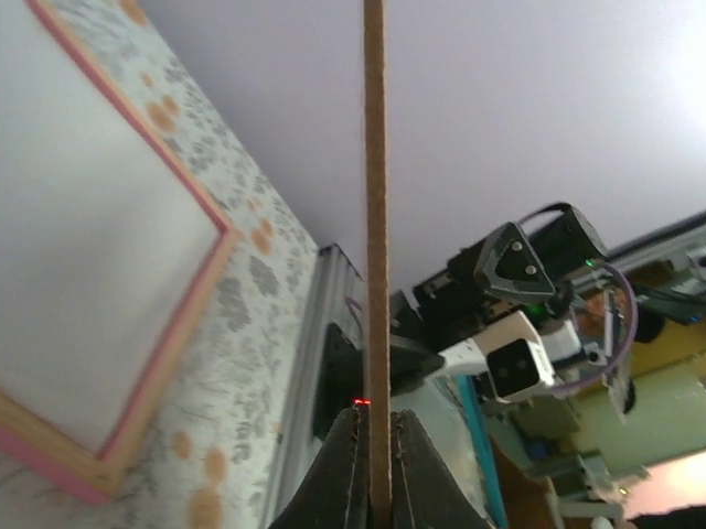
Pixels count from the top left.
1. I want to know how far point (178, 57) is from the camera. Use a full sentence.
The distance between the lens and point (178, 57) is 703 millimeters.
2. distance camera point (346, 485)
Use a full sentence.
In camera coordinates, point (346, 485) has a depth of 63 millimeters.
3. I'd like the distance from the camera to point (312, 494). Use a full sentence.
Point (312, 494) is at a depth of 61 millimeters.
